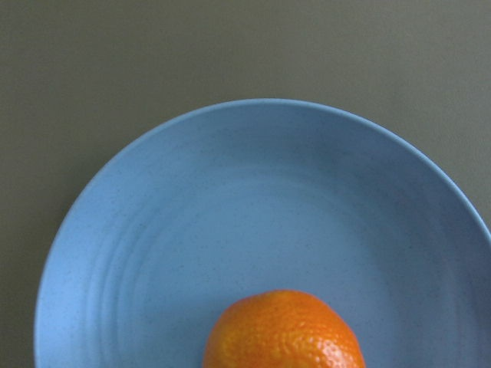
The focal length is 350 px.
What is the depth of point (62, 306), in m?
0.182
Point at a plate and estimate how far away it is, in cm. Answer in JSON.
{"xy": [242, 198], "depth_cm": 19.7}
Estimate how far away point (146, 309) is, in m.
0.196
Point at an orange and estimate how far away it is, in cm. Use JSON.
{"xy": [285, 329], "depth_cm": 14.0}
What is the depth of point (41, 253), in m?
0.214
